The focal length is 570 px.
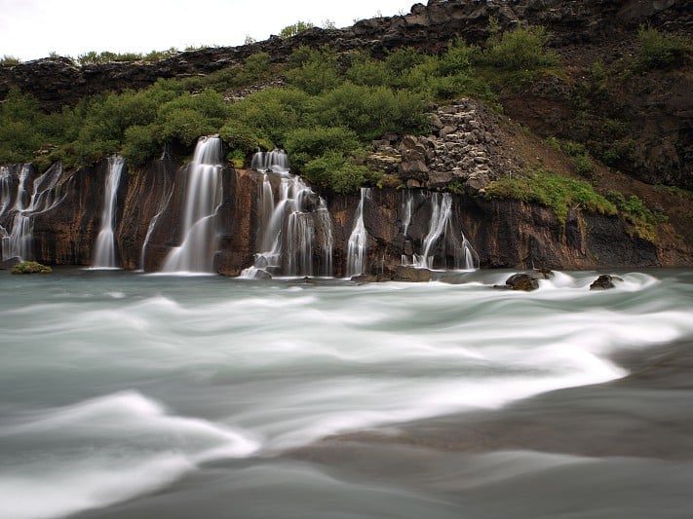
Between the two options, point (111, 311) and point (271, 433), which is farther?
point (111, 311)

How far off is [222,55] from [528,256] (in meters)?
24.8

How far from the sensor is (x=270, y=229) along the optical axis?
1635cm

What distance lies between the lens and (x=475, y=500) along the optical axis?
3087 mm

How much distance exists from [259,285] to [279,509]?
1105cm

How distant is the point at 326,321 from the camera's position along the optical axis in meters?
9.27

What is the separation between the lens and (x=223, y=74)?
31.4m

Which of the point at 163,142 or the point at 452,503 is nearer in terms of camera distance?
the point at 452,503

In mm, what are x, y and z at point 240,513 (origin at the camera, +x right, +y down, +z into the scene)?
(-554, 1327, 2989)

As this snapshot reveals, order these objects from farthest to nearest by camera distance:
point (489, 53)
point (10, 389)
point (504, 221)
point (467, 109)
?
point (489, 53)
point (467, 109)
point (504, 221)
point (10, 389)

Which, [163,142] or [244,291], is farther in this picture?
[163,142]

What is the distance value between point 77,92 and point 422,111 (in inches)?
937

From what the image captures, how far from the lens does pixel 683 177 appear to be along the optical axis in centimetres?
2032

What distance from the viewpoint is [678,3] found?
24060 millimetres

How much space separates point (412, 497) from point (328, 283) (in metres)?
11.3

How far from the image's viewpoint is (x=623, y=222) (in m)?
18.1

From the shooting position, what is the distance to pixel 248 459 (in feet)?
12.8

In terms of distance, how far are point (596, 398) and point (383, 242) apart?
1159 cm

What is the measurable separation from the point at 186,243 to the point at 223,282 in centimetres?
325

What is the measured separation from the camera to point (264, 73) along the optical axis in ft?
102

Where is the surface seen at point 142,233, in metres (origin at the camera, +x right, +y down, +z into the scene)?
(-6.46, -0.84, 18.24)

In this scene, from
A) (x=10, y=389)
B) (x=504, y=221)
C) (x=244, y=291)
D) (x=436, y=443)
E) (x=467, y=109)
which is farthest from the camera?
(x=467, y=109)

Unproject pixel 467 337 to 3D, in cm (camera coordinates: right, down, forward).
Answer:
(175, 113, 821)
